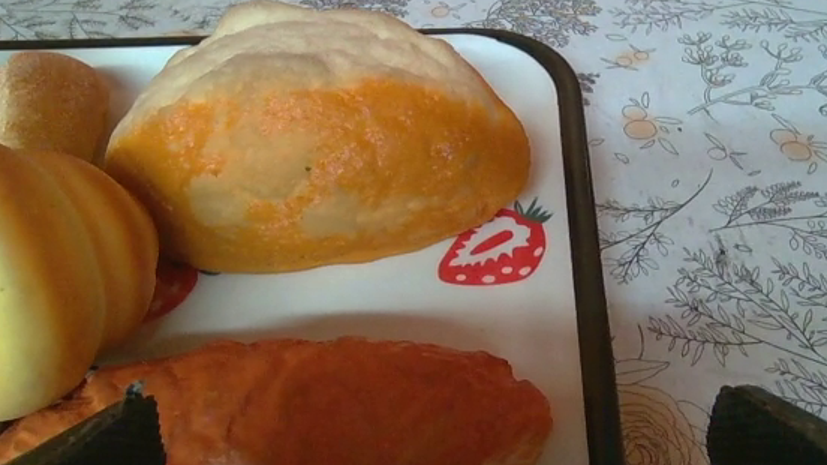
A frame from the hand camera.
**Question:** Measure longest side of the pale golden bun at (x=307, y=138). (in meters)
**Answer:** About 0.130 meters.

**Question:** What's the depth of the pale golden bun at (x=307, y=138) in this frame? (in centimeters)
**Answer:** About 16.7 centimeters.

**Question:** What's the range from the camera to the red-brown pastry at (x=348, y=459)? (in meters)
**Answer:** About 0.121 meters.

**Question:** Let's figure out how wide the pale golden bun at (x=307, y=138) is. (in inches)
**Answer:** About 3.5 inches.

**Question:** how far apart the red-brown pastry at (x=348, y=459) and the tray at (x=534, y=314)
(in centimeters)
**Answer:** About 8.2 centimeters.

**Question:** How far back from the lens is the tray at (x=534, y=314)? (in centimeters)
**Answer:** About 18.3 centimeters.

